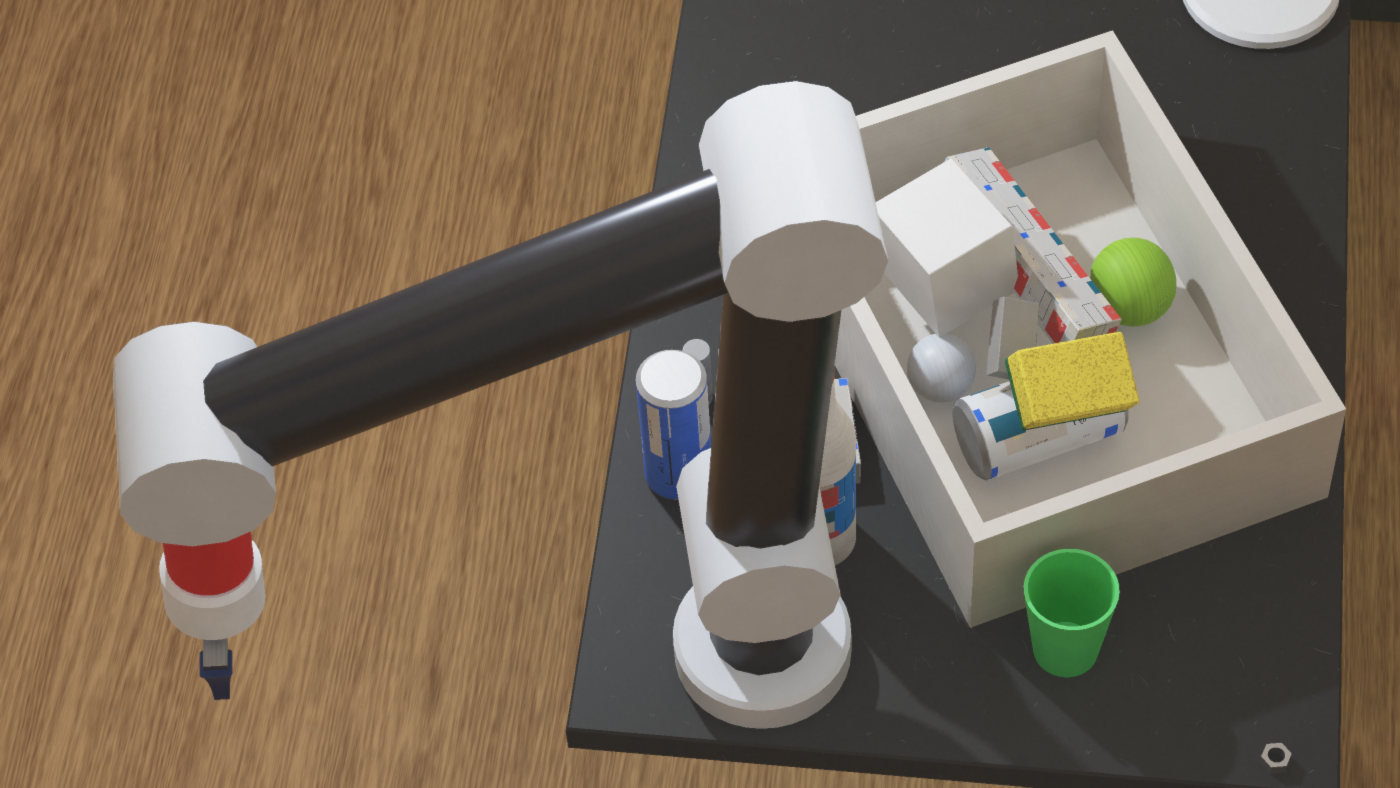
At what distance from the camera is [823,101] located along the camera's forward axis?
6.869 ft

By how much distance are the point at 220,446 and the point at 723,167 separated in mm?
376

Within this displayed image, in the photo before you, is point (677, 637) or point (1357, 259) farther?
point (1357, 259)

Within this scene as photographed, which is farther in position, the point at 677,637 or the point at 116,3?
the point at 116,3

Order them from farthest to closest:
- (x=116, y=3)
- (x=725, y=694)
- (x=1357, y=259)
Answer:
1. (x=116, y=3)
2. (x=1357, y=259)
3. (x=725, y=694)

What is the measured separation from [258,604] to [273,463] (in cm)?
18.9

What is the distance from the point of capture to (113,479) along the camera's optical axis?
365.5 cm

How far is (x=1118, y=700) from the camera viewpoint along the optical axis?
2.51 meters

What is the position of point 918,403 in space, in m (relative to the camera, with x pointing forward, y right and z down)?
(2.527, 0.163, 0.007)

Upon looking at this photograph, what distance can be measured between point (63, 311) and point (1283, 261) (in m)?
1.58

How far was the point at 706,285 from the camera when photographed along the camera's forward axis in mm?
2099

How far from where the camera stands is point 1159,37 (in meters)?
2.88

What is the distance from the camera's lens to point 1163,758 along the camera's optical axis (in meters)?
2.48

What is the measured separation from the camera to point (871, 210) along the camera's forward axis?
2.07 metres

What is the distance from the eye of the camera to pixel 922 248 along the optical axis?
2587mm

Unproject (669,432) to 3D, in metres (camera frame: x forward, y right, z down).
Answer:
(2.548, -0.023, 0.029)

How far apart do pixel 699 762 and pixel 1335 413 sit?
109.6 centimetres
